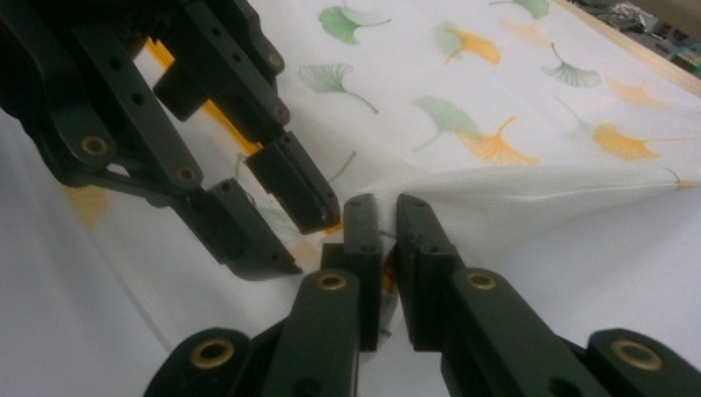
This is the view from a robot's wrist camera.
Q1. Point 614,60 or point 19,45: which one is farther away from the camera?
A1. That's point 614,60.

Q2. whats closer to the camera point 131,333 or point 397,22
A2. I'd say point 131,333.

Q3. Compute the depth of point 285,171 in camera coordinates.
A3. It's about 15 cm away.

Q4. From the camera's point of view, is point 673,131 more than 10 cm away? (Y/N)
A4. Y

